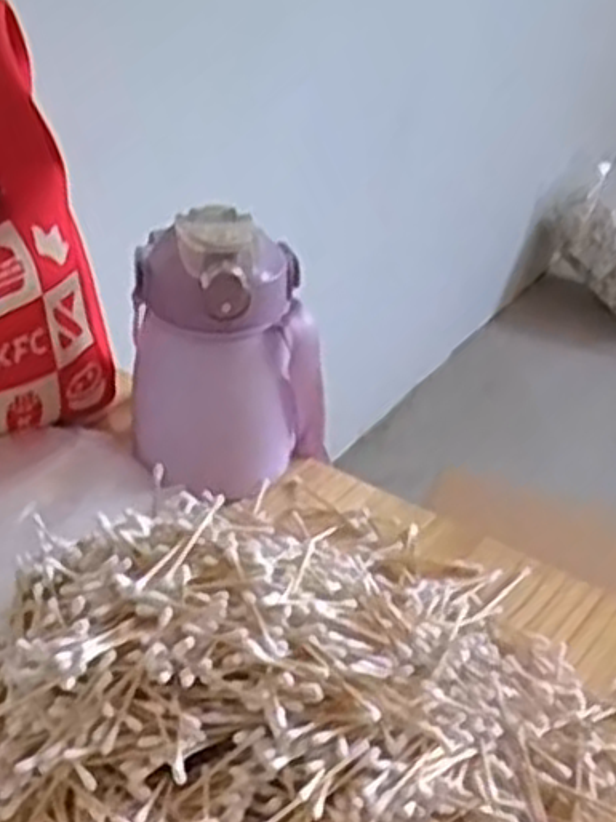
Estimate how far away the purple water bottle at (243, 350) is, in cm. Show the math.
Endpoints: (230, 206), (230, 498)
Real size ≈ 18.8 cm
Size in the image = 498 − 206 = 292 px
Focal length ≈ 1120 px
Depth = focal length × real size / size in the image = 1120 × 18.8 / 292 = 72.1 cm
